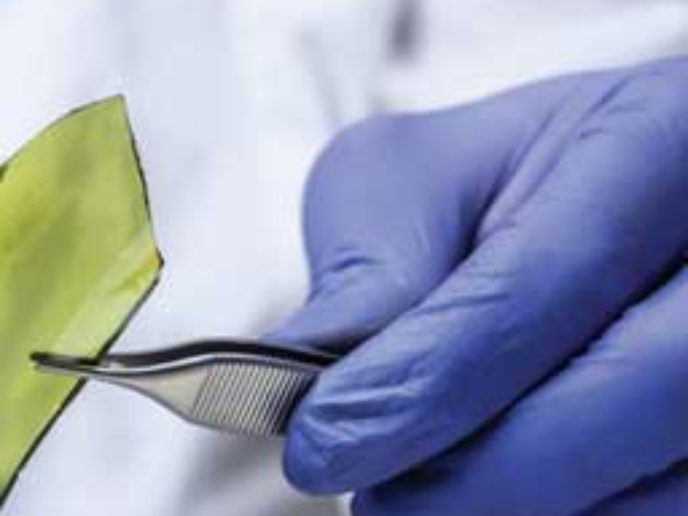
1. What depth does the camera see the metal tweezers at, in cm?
Looking through the camera, the metal tweezers is about 48.1 cm away.
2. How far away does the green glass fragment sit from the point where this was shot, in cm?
The distance from the camera to the green glass fragment is 47.4 cm.
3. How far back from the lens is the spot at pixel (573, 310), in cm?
Relative to the camera, the spot at pixel (573, 310) sits at a depth of 52.5 cm.
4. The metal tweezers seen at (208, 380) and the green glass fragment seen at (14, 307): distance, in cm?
The segment joining the metal tweezers seen at (208, 380) and the green glass fragment seen at (14, 307) has a length of 2.8 cm.
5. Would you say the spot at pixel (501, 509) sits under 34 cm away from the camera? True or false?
false
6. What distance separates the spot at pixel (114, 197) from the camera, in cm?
In this image, the depth of the spot at pixel (114, 197) is roughly 48.4 cm.
